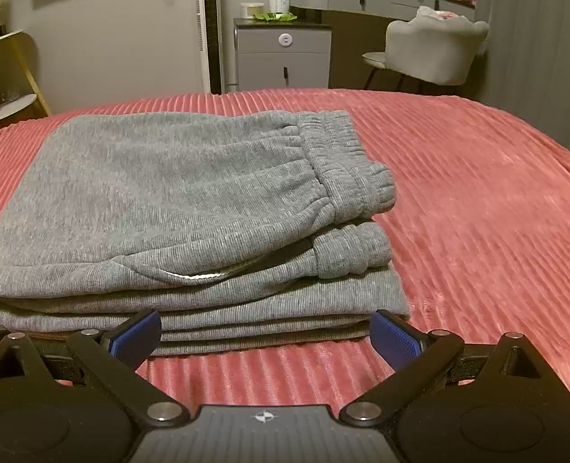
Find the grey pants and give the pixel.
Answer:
[179,220]

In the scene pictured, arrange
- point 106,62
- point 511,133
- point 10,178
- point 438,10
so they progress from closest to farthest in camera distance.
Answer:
point 10,178 < point 511,133 < point 438,10 < point 106,62

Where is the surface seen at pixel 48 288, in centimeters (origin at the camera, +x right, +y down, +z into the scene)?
(-13.7, 3.4, 15.9)

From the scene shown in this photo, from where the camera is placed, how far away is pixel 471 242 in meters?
0.300

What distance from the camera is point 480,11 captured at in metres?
1.229

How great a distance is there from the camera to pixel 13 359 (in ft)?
0.205

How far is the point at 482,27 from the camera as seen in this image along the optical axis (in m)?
1.039

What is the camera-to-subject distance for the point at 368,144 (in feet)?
1.449

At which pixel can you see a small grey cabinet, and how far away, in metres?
(283,52), 1.306 metres

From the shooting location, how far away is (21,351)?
62 mm

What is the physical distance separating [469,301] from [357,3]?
56.00 inches

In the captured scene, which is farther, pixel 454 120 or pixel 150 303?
pixel 454 120

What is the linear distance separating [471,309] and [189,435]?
0.256 meters

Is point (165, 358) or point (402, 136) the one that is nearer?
point (165, 358)

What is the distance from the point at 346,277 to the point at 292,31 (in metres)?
1.366

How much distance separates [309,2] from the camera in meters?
1.235

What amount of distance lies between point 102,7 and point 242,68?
3.146 feet

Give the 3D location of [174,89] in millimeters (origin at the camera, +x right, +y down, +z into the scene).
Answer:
(-628, -820, 1745)

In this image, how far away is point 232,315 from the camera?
187mm

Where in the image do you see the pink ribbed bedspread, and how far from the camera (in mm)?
(486, 207), 346 mm
